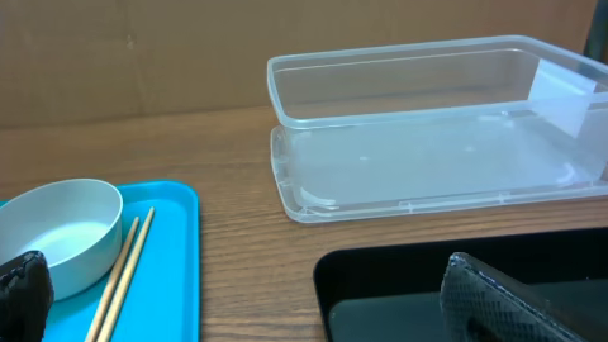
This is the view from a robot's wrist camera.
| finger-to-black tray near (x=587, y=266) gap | 32.8 cm |
